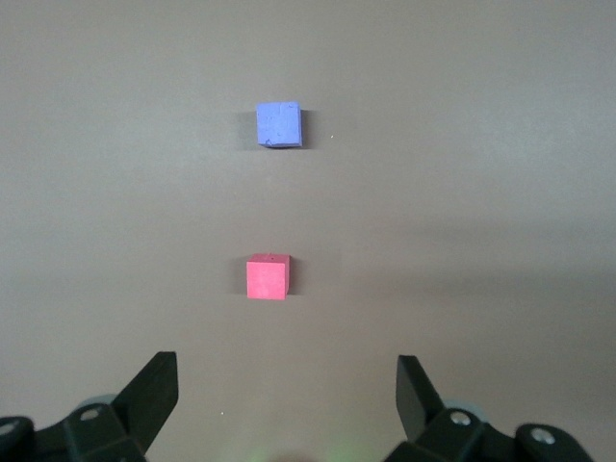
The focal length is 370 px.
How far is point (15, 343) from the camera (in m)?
0.681
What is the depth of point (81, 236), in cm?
64.5
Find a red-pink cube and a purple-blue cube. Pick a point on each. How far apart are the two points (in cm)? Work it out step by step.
Red-pink cube: pixel (267, 277), depth ≈ 58.1 cm
Purple-blue cube: pixel (278, 126), depth ≈ 54.6 cm
Difference in the image plane ≈ 22.6 cm
Depth difference = 58.1 − 54.6 = 3.5 cm
Total distance = √(difference in the image plane² + depth difference²) = √(22.6² + 3.5²) = 22.9 cm
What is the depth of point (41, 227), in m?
0.646
